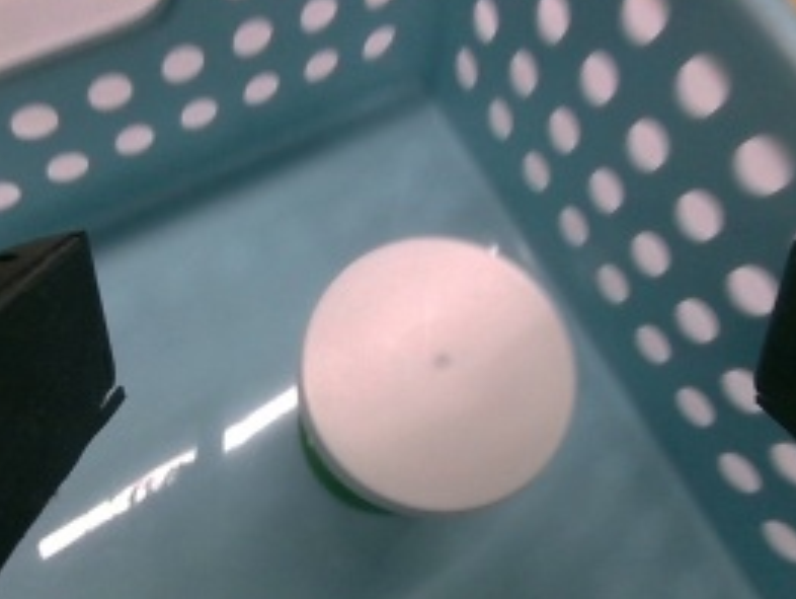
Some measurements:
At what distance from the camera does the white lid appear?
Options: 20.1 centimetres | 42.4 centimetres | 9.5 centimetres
9.5 centimetres
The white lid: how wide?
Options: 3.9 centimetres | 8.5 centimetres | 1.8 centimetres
3.9 centimetres
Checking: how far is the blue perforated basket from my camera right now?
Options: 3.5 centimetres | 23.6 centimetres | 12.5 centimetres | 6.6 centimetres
12.5 centimetres
